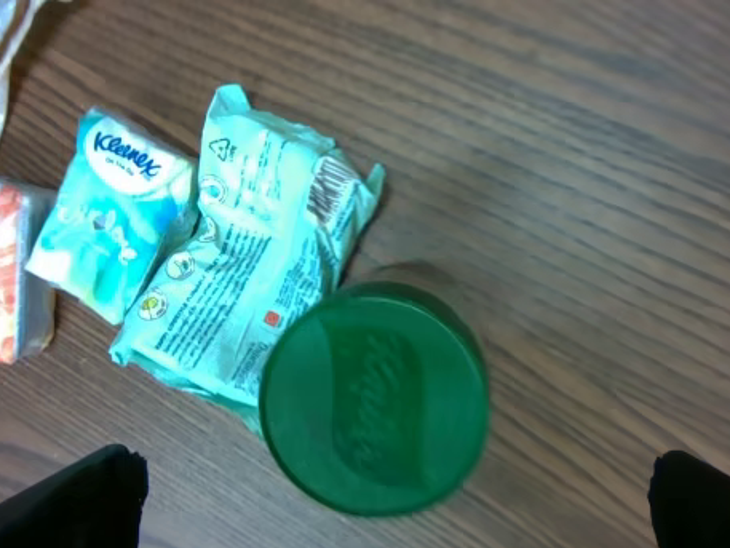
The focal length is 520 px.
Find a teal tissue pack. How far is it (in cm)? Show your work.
Location: (122, 216)
Endpoints: (61, 187), (167, 250)
Size in the image = sqrt((167 - 61)^2 + (250 - 187)^2) = 123 px
Physical size: about 4.9 cm
Distance = focal length * physical size / size in the image = 520 * 4.9 / 123 = 20.7 cm
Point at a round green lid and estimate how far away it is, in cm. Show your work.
Location: (374, 405)
Endpoints: (261, 399), (487, 399)
Size in the image = 487 - 261 = 226 px
Physical size: about 6.4 cm
Distance = focal length * physical size / size in the image = 520 * 6.4 / 226 = 14.7 cm
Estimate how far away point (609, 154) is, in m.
0.211
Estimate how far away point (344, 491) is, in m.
0.147
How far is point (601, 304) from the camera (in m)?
0.217
